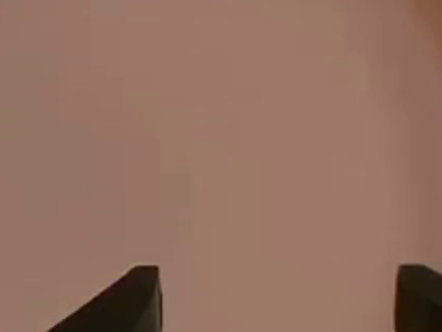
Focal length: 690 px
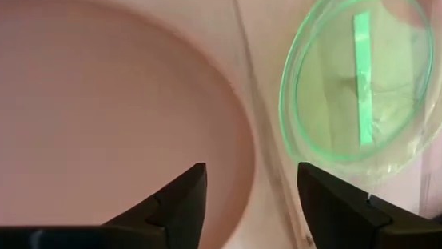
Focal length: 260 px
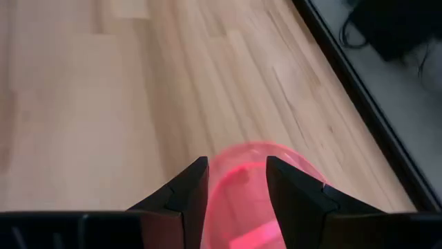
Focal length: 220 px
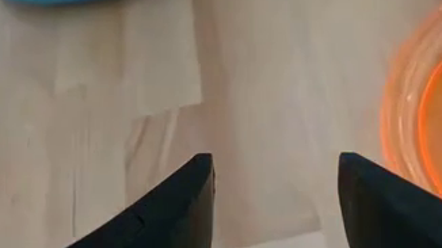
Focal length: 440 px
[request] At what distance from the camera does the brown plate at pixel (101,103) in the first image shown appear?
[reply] Approximately 159 millimeters.
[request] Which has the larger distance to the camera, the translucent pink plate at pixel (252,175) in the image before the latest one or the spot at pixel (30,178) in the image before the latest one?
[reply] The translucent pink plate at pixel (252,175) in the image before the latest one.
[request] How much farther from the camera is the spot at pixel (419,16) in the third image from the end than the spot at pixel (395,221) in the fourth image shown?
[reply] 99 millimeters.
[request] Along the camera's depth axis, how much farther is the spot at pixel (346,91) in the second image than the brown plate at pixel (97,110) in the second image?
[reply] Approximately 43 millimeters.
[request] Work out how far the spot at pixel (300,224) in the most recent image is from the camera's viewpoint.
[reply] Approximately 192 millimeters.
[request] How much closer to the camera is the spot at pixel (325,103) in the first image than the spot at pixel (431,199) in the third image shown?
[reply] 87 millimeters.
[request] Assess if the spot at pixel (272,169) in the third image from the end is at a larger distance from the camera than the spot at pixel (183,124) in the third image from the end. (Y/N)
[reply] Y.
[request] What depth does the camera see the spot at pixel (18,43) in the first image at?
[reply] Approximately 153 millimeters.
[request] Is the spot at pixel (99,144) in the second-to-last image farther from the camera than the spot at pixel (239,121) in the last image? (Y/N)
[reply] N.
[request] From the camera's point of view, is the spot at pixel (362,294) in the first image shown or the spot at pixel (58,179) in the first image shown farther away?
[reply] The spot at pixel (362,294) in the first image shown.
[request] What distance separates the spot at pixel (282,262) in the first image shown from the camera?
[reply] Approximately 177 millimeters.
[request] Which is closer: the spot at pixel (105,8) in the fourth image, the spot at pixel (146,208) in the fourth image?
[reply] The spot at pixel (146,208) in the fourth image.
